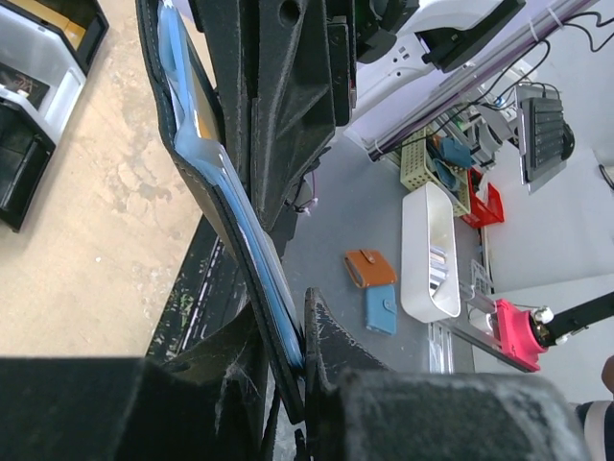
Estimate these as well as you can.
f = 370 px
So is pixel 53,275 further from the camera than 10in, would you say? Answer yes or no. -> yes
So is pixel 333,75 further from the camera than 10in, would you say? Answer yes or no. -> no
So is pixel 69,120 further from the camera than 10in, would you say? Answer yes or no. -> yes
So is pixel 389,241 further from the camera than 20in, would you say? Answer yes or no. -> yes
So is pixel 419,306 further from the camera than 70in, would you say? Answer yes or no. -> no
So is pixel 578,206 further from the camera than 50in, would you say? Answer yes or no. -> yes
